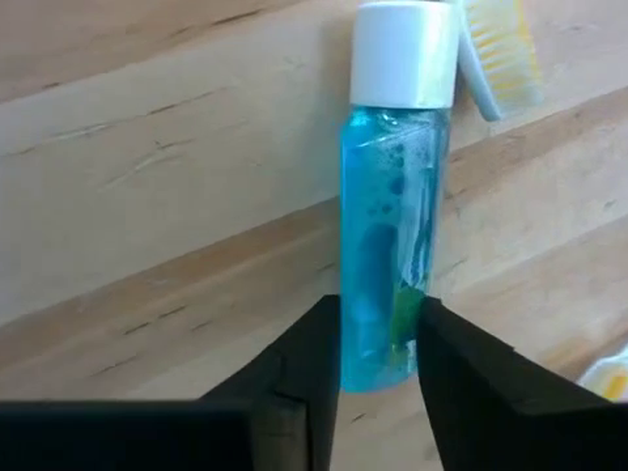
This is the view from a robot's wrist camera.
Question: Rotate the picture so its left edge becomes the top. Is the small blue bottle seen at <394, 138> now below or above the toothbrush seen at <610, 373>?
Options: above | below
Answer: above

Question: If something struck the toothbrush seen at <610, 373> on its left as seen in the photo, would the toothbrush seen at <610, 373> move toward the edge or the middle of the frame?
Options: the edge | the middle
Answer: the edge

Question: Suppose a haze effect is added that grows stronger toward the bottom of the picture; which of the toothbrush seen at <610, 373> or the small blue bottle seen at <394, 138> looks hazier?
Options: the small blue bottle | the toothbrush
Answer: the toothbrush

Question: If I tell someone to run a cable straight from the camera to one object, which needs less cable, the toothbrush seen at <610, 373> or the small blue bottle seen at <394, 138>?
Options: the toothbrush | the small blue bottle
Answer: the small blue bottle

